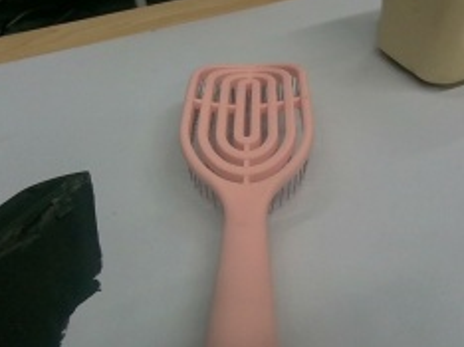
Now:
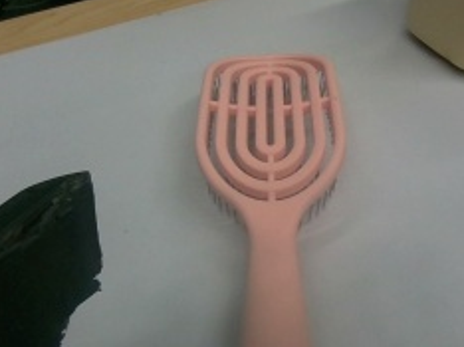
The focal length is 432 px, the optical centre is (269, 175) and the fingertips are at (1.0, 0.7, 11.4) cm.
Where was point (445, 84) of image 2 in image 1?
[410, 94]
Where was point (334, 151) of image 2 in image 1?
[303, 140]
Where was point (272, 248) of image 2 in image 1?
[244, 225]
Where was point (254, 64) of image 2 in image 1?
[236, 71]
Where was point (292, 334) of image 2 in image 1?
[258, 310]
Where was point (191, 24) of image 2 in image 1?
[181, 39]
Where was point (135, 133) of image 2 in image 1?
[126, 132]
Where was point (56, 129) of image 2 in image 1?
[54, 129]
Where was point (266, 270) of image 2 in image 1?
[237, 246]
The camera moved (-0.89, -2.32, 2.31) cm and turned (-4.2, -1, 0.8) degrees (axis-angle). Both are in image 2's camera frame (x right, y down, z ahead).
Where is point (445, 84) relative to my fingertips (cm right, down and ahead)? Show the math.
Match in image 1: (410, 94)
Lens distortion: small
Without the rotation = (410, 94) rotated by (4.2, 1, -0.8) degrees = (419, 58)
Parallax in x = 419 - 445 = -26 px
Pixels from centre = 419 - 269 = 150 px
Depth = (focal length * move right - pixels from centre * move ahead) / parallax = (432 * (-0.89) - 150 * 2.31) / (-26) = (-384.48 - 346.5) / (-26) = -730.98 / (-26) = 28.1 cm
Right of the camera = (x - centre x) * depth / focal length = (445 - 269) * 28.1 / 432 = 11.4 cm
Down from the camera = (y - centre y) * depth / focal length = (84 - 175) * 28.1 / 432 = -5.9 cm
From the fingertips = (right, down, depth) - fingertips = (11.4, -5.9, 28.1) - (1.0, 0.7, 11.4) = (10.4, -6.6, 16.7) cm
If I closed now, would that point be between the fingertips? no
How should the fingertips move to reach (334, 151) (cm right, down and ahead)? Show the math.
Match in image 1: (303, 140)
Lens distortion: small
Without the rotation = (303, 140) rotated by (4.2, 1, -0.8) degrees = (310, 107)
Parallax in y = 107 - 151 = -44 px
Pixels from centre = 107 - 175 = -68 px
Depth = (focal length * move down - pixels from centre * move ahead) / parallax = (432 * (-2.32) - (-68) * 2.31) / (-44) = (-1002.24 - (-157.08)) / (-44) = -845.16 / (-44) = 19.2 cm
Right of the camera = (x - centre x) * depth / focal length = (334 - 269) * 19.2 / 432 = 2.9 cm
Down from the camera = (y - centre y) * depth / focal length = (151 - 175) * 19.2 / 432 = -1.1 cm
From the fingertips = (right, down, depth) - fingertips = (2.9, -1.1, 19.2) - (1.0, 0.7, 11.4) = (1.9, -1.8, 7.8) cm
If I closed now, would that point be between the fingertips? no
